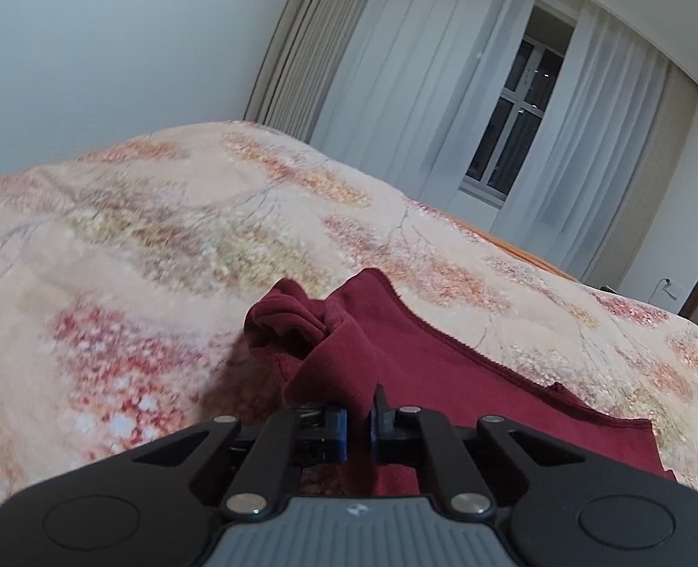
Seen from the camera, the bedspread at pixel (124,253) lies at a depth of 29.4 centimeters.
Of the garment at pixel (407,355) and the surface at (71,367), the one nearer the lens is the surface at (71,367).
Seen from the camera, the surface at (587,407) lies at a depth of 34.1 centimeters.
Comparing how far the surface at (42,423) and the surface at (672,243) are from the camera, the nearer is the surface at (42,423).
Between the surface at (38,258) and the surface at (367,47), the more distant from the lens is the surface at (367,47).
The actual distance between the bedspread at pixel (124,253) and the garment at pixel (407,355) is close to 26.7 centimeters.
The surface at (270,394) is at a depth of 23.8 centimeters.
